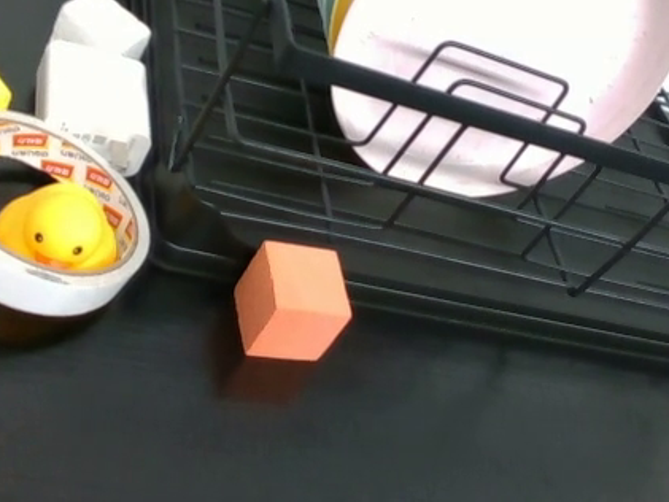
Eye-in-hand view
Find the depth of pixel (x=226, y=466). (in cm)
Roughly 38.8 centimeters.
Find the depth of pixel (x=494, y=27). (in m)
Around 0.531 meters.
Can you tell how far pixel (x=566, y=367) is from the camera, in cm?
Approximately 52.3 centimeters.
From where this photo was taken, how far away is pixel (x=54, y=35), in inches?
It's roughly 18.8 inches from the lens.
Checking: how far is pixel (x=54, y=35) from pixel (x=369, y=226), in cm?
Approximately 18.2 centimeters.
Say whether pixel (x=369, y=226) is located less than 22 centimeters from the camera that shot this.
No.
